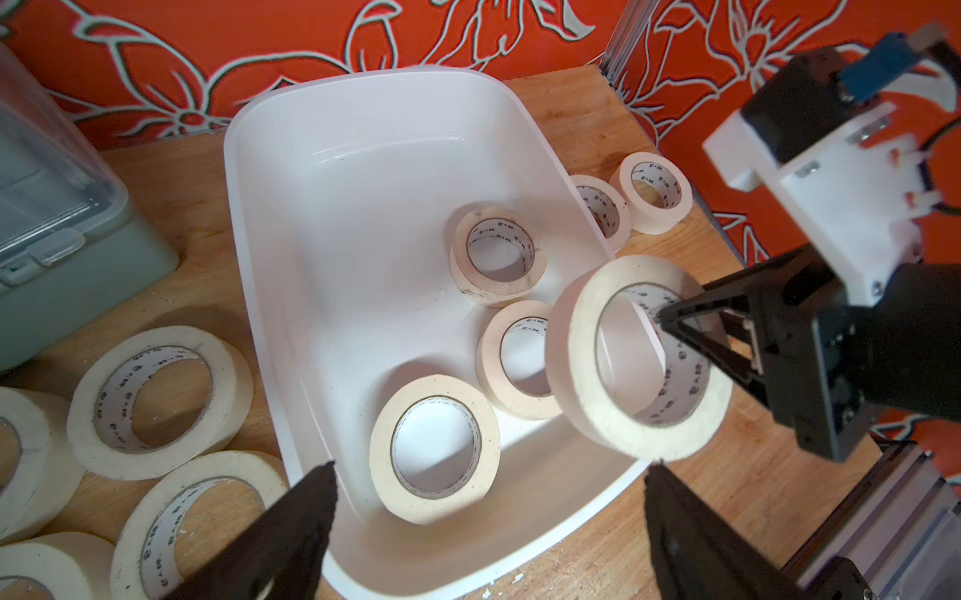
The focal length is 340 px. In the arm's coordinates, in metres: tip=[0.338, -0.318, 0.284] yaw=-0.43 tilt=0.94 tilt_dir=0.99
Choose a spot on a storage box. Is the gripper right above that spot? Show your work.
Storage box: at (338, 208)
Going straight down, the gripper lands at: (430, 471)
Offset right in the picture ≈ -0.131 m
Offset up in the picture ≈ 0.270 m
Picture right, in the arm's axes = (cos(yaw), sin(yaw)) = (cos(-0.43), sin(-0.43)) = (0.909, -0.417)
Picture up, in the arm's axes = (-sin(yaw), cos(yaw)) = (0.417, 0.909)
Move = offset right × picture right + offset up × picture up = -0.131 × (0.909, -0.417) + 0.270 × (0.417, 0.909) = (-0.006, 0.300) m
New position = tip + move = (0.338, -0.318) + (-0.006, 0.300) = (0.332, -0.018) m
Distance to move = √((-0.006)² + 0.300²) = 0.300 m
Lined up (within 0.02 m)? 0.300 ≥ 0.02, so no
